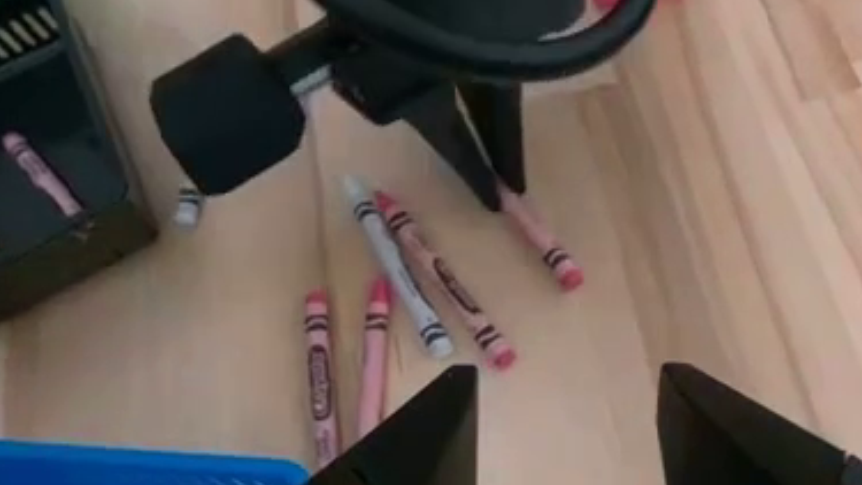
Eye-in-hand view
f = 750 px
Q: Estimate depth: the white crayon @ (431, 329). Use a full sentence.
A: Judging by eye, the white crayon @ (431, 329) is 28.2 cm from the camera.
